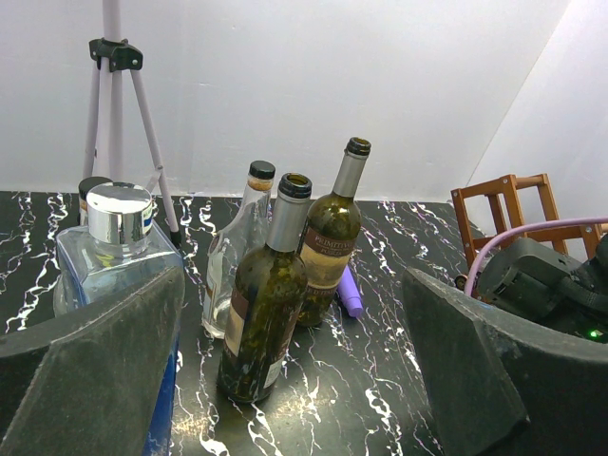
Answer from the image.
the silver cap at x=119, y=204 distance (gripper tips) - 115 mm
TCP advance needed to reach the wine bottle at x=269, y=290 - 102 mm
the black cap at x=296, y=185 approach depth from the gripper tips - 147 mm
